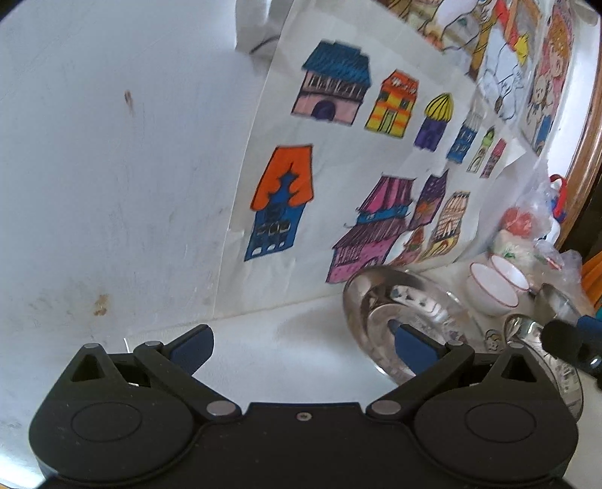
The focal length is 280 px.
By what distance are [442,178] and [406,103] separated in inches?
4.22

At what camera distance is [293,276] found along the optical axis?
225 millimetres

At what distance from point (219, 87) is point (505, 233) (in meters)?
0.546

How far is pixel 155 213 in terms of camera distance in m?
0.133

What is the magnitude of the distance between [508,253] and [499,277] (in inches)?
4.89

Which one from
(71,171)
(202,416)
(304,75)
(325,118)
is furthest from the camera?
(325,118)

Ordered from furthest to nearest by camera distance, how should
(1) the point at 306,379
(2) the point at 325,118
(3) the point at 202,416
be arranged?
(1) the point at 306,379 → (2) the point at 325,118 → (3) the point at 202,416

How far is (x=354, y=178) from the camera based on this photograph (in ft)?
0.625

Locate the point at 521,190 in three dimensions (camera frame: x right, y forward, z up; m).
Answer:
(0.451, 0.440, 0.142)

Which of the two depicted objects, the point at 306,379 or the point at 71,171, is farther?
the point at 306,379

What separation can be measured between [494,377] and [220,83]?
0.157 m

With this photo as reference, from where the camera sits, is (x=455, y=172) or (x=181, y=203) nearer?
(x=181, y=203)

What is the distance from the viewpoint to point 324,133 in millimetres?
154

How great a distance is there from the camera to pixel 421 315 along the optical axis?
273 millimetres

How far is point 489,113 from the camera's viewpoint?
0.744 feet

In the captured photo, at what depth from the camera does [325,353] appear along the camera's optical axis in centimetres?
21.0

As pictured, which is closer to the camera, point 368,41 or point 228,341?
point 368,41

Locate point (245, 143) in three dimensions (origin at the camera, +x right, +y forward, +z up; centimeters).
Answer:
(-3.0, 13.5, 6.0)

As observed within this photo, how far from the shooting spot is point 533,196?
427mm

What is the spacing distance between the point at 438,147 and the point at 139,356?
0.255m

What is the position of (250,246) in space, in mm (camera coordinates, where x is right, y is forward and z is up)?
(-35, 182, 9)

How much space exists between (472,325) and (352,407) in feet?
0.873

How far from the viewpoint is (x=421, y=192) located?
24.0 cm
